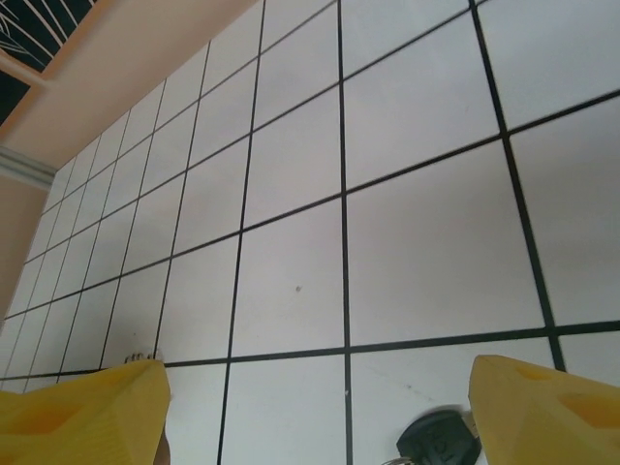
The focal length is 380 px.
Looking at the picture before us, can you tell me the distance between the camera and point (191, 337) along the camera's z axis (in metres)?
0.307

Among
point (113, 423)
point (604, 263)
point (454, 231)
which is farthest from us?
point (454, 231)

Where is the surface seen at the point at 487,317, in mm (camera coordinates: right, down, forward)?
(81, 37, 172)

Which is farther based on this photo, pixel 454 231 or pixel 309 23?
pixel 309 23

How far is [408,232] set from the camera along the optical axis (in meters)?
0.213

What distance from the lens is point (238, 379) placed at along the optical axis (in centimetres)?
25.8

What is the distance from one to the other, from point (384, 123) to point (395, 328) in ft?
0.440

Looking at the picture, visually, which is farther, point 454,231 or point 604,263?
point 454,231

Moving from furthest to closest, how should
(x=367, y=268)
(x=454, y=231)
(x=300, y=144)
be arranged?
(x=300, y=144) → (x=367, y=268) → (x=454, y=231)

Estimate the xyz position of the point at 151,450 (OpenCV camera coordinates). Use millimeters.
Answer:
(-36, 48, 85)

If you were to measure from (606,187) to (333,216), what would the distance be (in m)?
0.144

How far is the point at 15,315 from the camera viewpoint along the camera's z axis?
2.056ft

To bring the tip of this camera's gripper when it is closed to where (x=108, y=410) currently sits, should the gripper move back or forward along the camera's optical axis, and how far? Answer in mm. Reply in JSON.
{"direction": "back", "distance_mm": 25}

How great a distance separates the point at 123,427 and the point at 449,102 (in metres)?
0.225

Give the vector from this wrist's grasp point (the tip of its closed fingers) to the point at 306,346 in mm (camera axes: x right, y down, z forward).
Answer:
(-4, 32, 138)

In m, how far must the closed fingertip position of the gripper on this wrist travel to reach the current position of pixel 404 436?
0.110

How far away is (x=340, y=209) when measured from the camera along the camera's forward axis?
0.251 meters

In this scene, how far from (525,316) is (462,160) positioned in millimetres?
88

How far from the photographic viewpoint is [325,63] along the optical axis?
1.037ft

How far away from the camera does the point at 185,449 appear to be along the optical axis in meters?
0.268

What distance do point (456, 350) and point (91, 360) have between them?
0.383 metres

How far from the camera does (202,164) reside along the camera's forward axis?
0.391 meters

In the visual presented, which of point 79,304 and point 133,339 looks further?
point 79,304

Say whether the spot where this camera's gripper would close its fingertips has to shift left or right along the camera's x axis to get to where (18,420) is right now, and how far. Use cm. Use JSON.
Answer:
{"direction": "left", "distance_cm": 5.2}

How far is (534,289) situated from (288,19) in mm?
345

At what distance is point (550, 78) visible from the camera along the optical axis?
19.1 cm

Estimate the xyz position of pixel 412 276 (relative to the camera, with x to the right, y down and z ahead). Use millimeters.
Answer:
(54, 21, 203)
